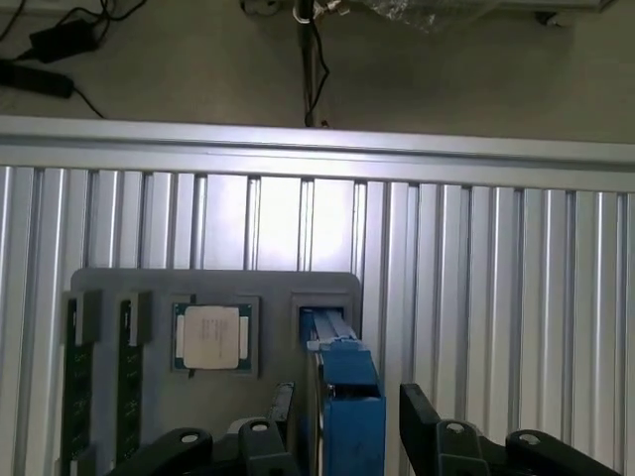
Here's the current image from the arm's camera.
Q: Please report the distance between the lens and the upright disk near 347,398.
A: 127 mm
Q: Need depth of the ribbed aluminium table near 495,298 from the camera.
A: 291 mm
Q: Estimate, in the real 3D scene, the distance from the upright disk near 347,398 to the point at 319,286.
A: 154 mm
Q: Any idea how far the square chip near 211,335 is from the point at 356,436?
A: 158 mm
